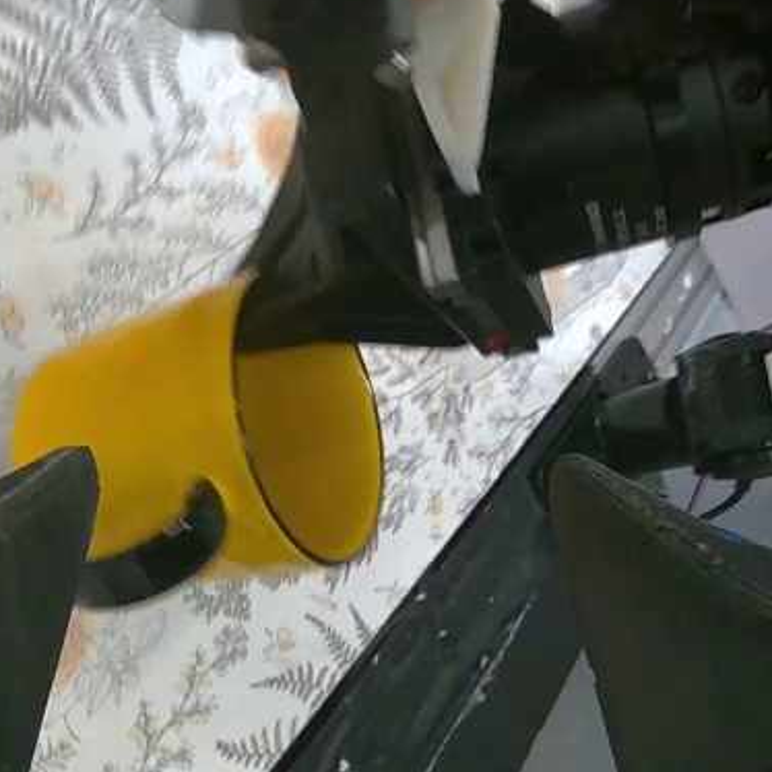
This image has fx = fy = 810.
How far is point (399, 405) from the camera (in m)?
0.465
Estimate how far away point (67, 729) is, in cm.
30.7
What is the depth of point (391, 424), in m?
0.458
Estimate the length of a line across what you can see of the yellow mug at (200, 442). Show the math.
True size ≈ 7.7 cm
Edge pixels: (147, 315), (255, 572)
Size in the image = √((255 - 147)² + (572 - 315)²) = 279 px
